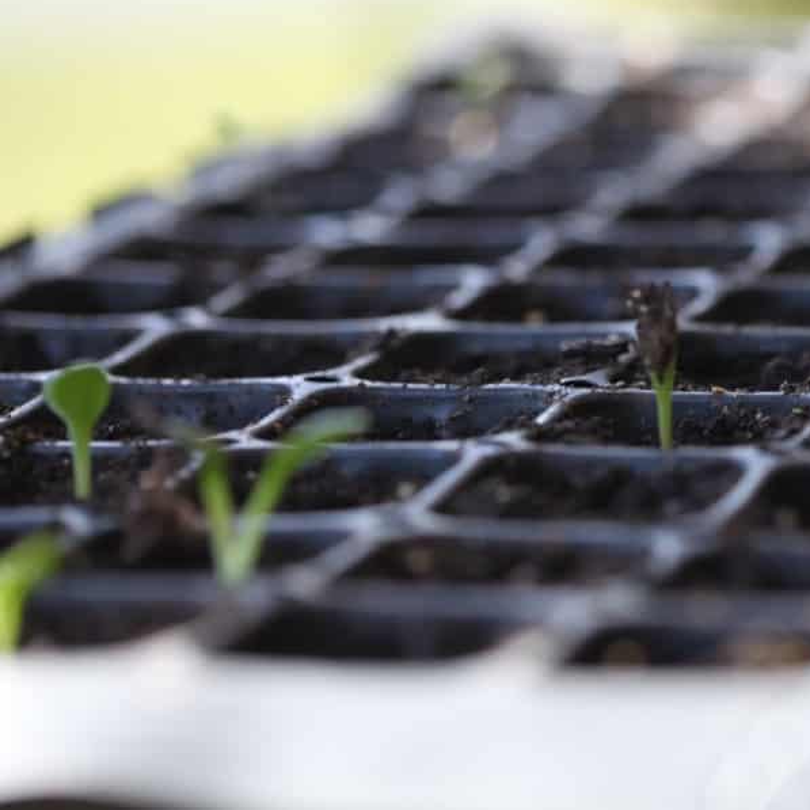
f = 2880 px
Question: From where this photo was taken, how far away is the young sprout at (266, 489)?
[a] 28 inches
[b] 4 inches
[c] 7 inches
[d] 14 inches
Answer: [d]

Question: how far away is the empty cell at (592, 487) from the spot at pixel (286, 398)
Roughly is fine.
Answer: 3 inches

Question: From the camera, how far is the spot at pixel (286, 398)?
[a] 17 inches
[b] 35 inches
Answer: [a]

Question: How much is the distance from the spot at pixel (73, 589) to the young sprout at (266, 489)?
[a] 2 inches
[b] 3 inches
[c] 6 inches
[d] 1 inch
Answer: [d]

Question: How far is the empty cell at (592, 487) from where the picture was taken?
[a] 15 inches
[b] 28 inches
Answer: [a]

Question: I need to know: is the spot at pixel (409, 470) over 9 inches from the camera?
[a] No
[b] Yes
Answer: [b]

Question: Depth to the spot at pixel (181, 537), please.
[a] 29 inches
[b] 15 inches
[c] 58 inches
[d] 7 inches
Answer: [b]

